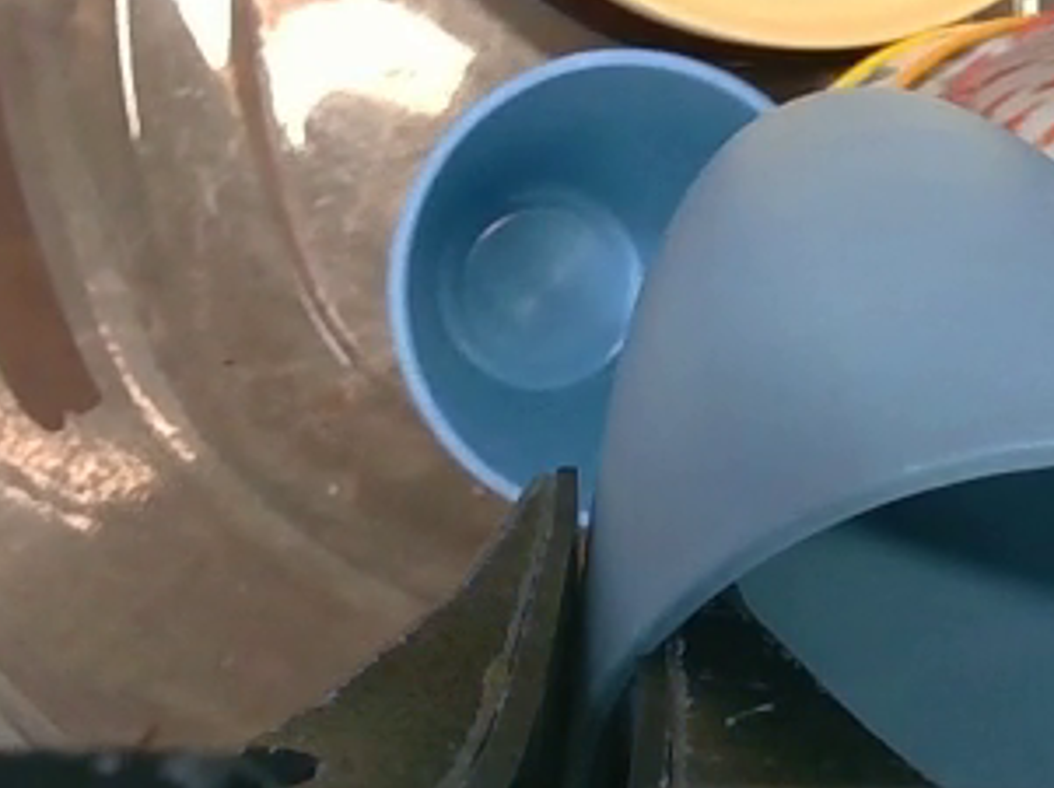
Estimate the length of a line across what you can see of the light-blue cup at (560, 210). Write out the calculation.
True size ≈ 8.0 cm
Edges: (451, 451), (634, 49)
Size in the image = √((634 − 451)² + (451 − 49)²) = 442 px
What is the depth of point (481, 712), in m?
0.09
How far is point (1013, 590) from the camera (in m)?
0.17
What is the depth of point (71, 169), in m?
0.35
